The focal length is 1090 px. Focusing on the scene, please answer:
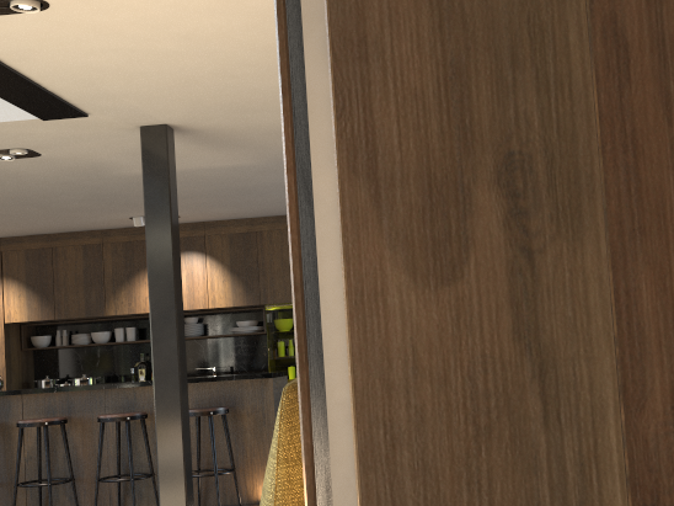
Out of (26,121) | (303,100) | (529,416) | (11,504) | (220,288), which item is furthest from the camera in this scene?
(220,288)

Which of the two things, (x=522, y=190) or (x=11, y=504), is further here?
(x=11, y=504)

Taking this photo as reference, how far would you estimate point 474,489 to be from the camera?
3.99ft

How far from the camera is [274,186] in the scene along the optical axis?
989cm

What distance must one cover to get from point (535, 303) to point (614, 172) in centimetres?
17

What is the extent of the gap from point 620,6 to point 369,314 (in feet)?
1.49

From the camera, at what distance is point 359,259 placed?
1.25m

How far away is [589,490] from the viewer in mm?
1202

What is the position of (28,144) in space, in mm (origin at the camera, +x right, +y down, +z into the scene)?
(-2076, -729, 7440)

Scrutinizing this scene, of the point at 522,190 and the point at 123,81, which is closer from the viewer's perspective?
the point at 522,190

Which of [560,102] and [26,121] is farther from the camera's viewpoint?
[26,121]

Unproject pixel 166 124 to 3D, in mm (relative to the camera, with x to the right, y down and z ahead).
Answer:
(-1092, -821, 7060)

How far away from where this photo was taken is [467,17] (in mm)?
1263

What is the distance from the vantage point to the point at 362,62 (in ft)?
4.18

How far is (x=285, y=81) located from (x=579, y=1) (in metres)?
0.35

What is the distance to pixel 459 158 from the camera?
1250 mm

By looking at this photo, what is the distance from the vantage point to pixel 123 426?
8.96 m

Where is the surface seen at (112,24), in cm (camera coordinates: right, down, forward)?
(-101, -103, 496)

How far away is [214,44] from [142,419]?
410cm

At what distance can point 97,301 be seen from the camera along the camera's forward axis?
1207 cm

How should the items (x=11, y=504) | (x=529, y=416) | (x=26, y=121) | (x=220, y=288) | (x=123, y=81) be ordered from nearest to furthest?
1. (x=529, y=416)
2. (x=123, y=81)
3. (x=26, y=121)
4. (x=11, y=504)
5. (x=220, y=288)

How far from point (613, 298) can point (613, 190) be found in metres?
0.12

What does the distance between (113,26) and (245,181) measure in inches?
179
